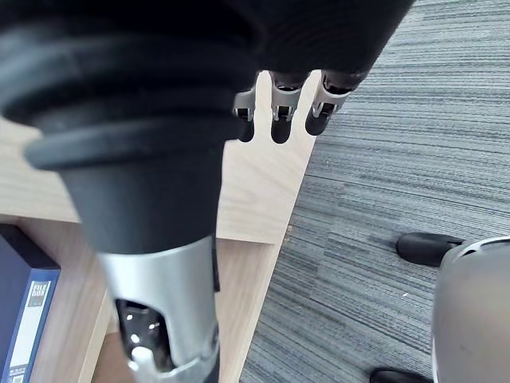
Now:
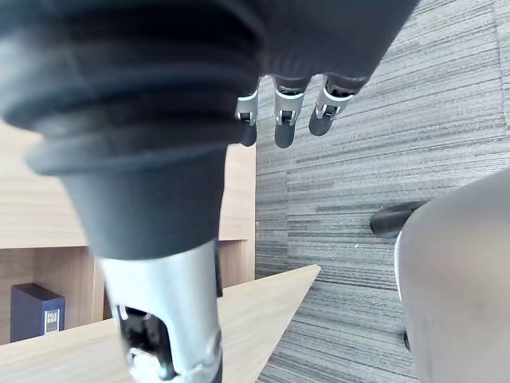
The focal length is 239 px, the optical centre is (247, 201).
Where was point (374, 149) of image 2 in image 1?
[465, 196]
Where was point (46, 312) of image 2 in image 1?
[33, 283]
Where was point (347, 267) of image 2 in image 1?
[385, 314]
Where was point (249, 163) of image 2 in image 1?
[303, 158]
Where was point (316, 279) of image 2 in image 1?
[343, 313]
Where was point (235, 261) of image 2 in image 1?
[252, 264]
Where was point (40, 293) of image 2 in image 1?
[27, 249]
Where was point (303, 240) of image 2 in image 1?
[340, 265]
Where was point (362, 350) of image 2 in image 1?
out of view
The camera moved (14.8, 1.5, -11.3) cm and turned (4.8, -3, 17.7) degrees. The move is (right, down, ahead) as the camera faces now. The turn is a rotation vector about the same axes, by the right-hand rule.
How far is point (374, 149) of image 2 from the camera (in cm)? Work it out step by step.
Match in image 1: (465, 196)
Lens distortion: small
Corrected for the turn = (465, 196) rotated by (-4.8, 3, -17.7) degrees = (477, 145)
Shift in x = 477 - 374 = 103 px
Pixels from centre = 477 - 247 = 230 px
Depth = (focal length × move right - pixels from centre × move ahead) / shift = (239 × 14.8 - 230 × (-11.3)) / 103 = (3537.2 - (-2599)) / 103 = 6136.2 / 103 = 59.6 cm
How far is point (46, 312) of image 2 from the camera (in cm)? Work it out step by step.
Match in image 1: (33, 283)
Lens distortion: small
Corrected for the turn = (33, 283) rotated by (-4.8, 3, -17.7) degrees = (83, 362)
Shift in y = 362 - 312 = 50 px
Pixels from centre = 362 - 201 = 161 px
Depth = (focal length × move down - pixels from centre × move ahead) / shift = (239 × 1.5 - 161 × (-11.3)) / 50 = (358.5 - (-1819.3)) / 50 = 2177.8 / 50 = 43.6 cm
